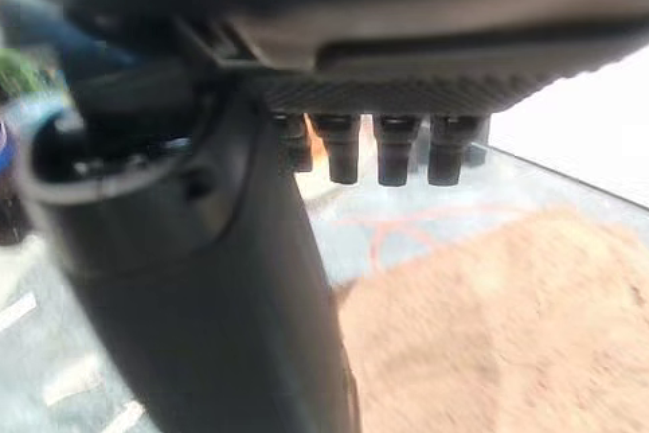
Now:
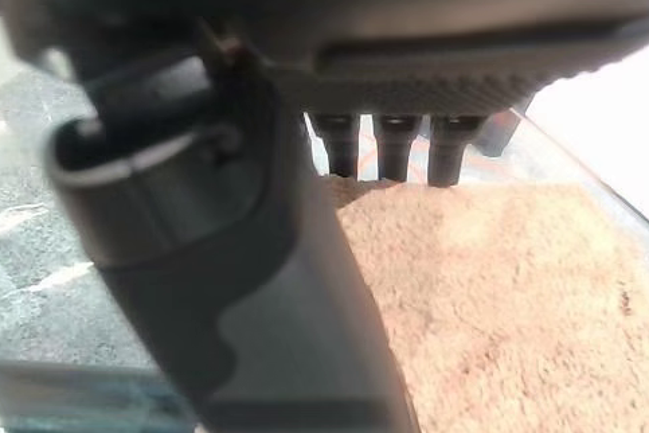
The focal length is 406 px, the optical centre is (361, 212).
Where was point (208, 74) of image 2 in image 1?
on the gripper
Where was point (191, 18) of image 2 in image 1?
on the gripper
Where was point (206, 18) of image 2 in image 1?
on the gripper
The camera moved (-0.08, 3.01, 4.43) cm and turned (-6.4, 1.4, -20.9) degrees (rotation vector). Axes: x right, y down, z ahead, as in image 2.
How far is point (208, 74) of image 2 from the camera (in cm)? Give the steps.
Match in image 1: it moves with the camera, so can't triangulate
Estimated depth ≈ 4.8 cm
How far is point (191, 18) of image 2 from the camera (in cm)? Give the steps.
Match in image 1: it moves with the camera, so can't triangulate
Estimated depth ≈ 4.9 cm
